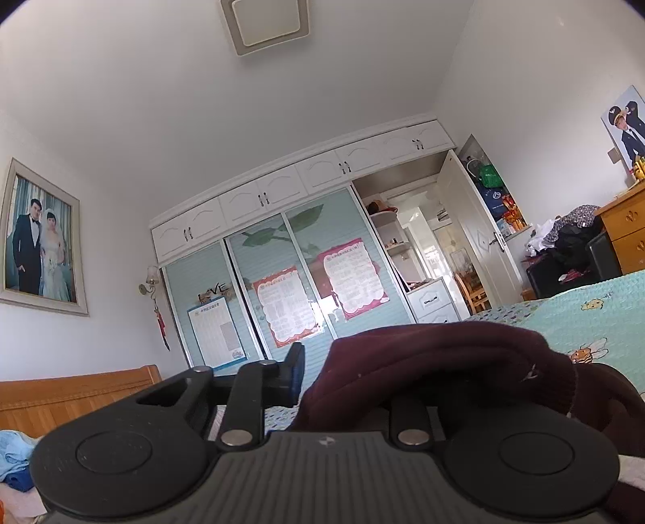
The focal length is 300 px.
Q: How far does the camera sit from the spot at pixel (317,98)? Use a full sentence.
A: The spot at pixel (317,98) appears at a camera distance of 234 cm.
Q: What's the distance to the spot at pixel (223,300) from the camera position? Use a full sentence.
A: The estimated depth of the spot at pixel (223,300) from the camera is 280 cm.
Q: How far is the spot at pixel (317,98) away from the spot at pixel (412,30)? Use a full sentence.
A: Measured in 3D, the distance from the spot at pixel (317,98) to the spot at pixel (412,30) is 105 cm.
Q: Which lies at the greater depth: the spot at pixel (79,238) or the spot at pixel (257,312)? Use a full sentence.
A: Between the spot at pixel (79,238) and the spot at pixel (257,312), the one lying at greater depth is the spot at pixel (257,312).
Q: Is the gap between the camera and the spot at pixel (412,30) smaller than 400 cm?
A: yes
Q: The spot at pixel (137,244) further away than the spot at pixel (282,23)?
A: yes
